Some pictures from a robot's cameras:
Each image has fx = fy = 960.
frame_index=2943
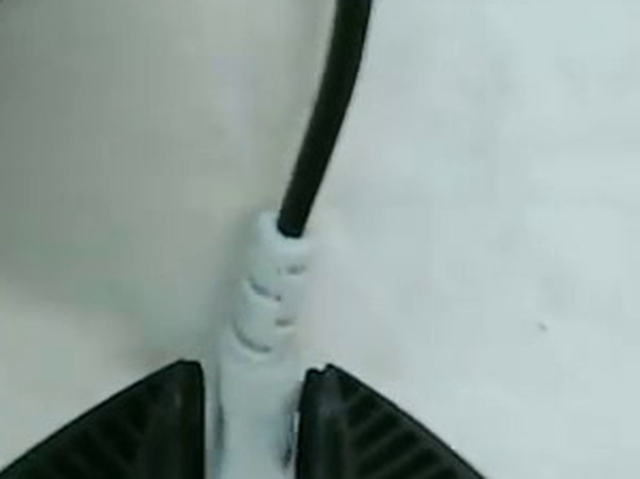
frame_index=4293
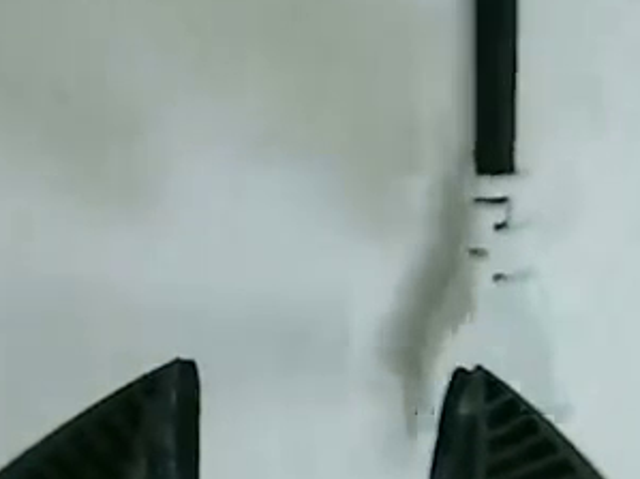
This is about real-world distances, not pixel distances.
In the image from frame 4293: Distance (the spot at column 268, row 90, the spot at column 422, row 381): 5.2 centimetres
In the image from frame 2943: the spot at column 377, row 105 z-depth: 11.5 centimetres
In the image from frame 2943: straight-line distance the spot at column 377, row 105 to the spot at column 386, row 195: 1.2 centimetres
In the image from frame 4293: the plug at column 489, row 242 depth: 14.1 centimetres
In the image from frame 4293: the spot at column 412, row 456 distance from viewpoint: 15.8 centimetres
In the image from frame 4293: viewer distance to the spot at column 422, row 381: 15.1 centimetres
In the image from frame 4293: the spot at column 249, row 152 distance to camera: 13.4 centimetres
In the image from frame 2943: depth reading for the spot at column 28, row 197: 12.2 centimetres
